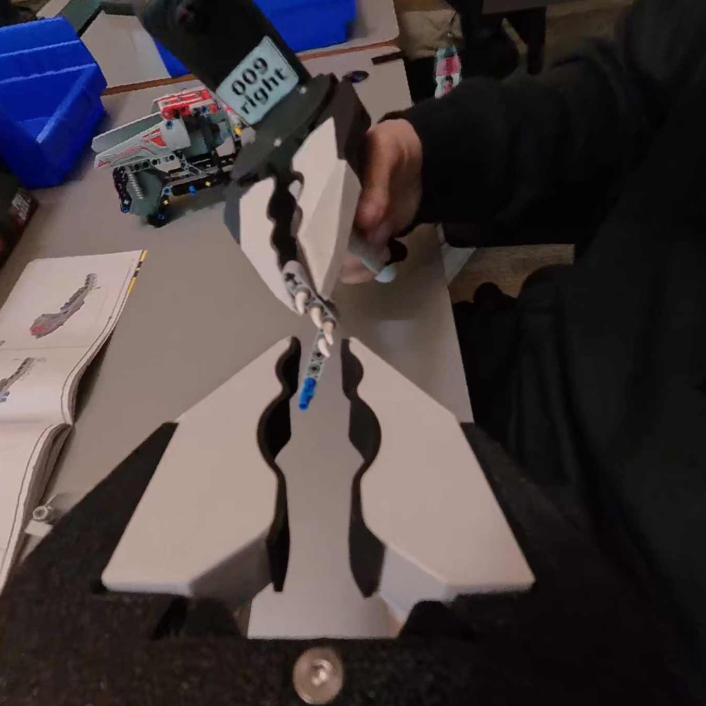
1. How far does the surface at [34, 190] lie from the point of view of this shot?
0.502 m
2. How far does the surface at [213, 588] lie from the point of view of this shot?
0.060 m
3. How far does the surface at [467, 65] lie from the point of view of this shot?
1.107 m
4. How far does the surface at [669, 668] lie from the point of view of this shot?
0.213 m
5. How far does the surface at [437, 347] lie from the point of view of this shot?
0.310 m
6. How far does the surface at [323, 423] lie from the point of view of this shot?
0.281 m
